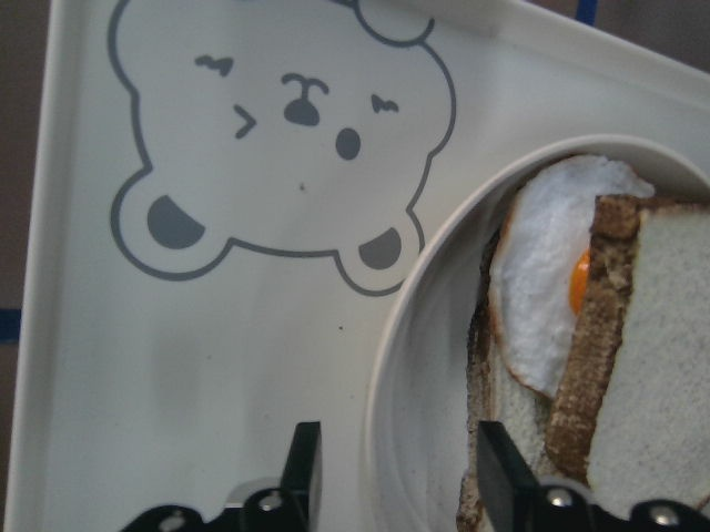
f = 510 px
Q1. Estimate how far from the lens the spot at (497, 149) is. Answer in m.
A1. The spot at (497, 149) sits about 0.201 m away.

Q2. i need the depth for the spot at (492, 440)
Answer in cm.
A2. Depth: 14.2 cm.

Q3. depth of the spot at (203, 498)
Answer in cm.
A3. The camera is 17.4 cm from the spot at (203, 498).

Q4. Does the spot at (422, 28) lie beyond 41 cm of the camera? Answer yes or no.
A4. No

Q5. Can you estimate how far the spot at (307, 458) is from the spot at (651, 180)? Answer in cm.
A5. Around 18.0 cm.

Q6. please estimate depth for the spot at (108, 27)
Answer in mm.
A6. That's 148 mm.

